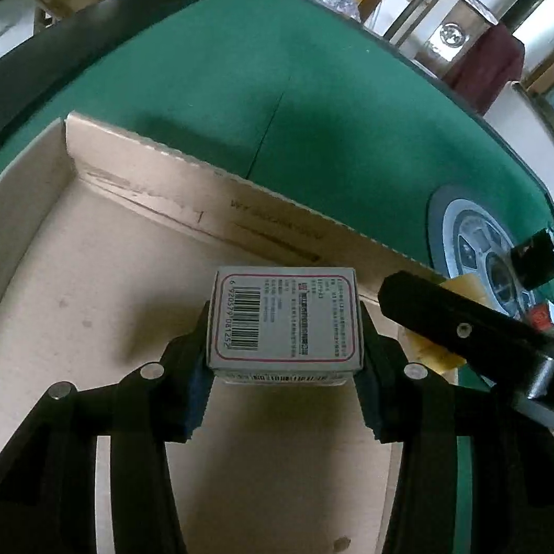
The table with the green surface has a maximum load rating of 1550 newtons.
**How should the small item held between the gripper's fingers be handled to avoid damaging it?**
Grip it gently without crushing it.

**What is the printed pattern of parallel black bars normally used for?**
Scanning to identify a product.

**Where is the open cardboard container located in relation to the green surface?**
The open cardboard container is on the green surface.

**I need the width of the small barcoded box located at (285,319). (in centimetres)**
4.5 cm

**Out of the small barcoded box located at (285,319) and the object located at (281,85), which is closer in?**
the small barcoded box

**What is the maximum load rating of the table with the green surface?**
The maximum load rating of the table is 1550 newtons.

